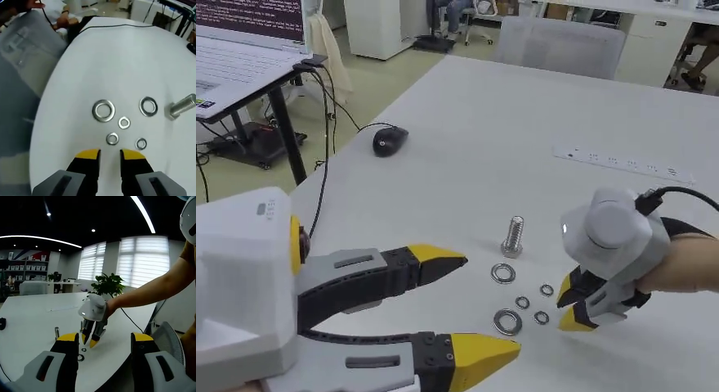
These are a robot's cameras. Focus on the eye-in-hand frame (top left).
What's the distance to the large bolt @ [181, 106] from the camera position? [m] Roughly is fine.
0.11m

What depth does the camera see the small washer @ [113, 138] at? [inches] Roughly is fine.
5in

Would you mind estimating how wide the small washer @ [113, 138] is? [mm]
18mm

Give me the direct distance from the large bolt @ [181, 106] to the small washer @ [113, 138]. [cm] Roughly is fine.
11cm

